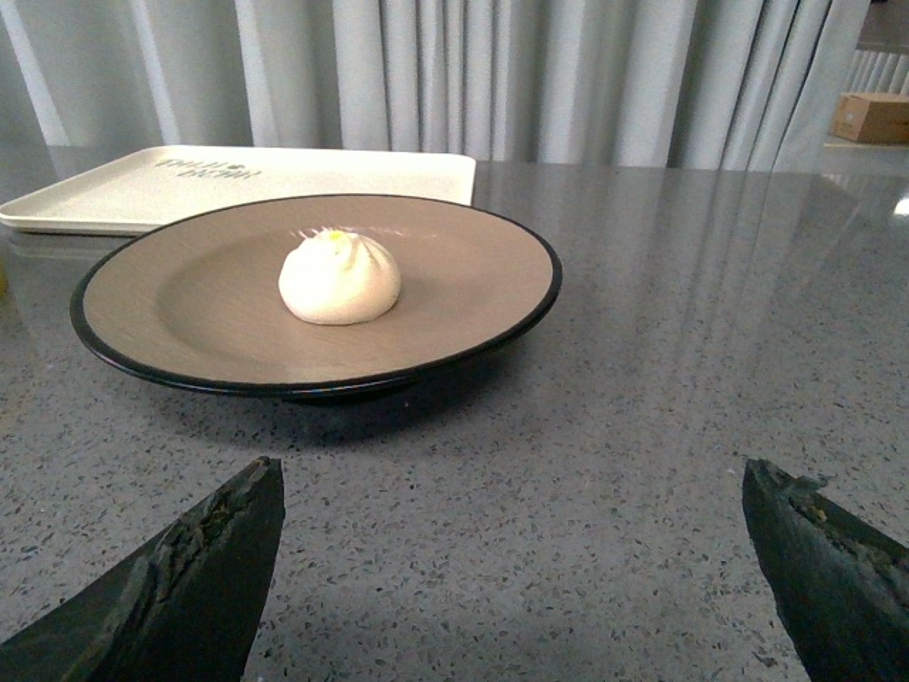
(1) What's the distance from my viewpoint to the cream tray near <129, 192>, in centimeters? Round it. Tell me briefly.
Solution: The cream tray near <129, 192> sits 55cm from the camera.
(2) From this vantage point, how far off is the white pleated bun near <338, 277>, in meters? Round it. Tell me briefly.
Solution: The white pleated bun near <338, 277> sits 0.26m from the camera.
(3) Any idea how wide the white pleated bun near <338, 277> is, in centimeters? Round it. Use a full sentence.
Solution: The width across the white pleated bun near <338, 277> works out to 6cm.
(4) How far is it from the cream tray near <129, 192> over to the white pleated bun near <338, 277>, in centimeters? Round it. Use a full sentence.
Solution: The Euclidean distance from the cream tray near <129, 192> to the white pleated bun near <338, 277> measures 41cm.
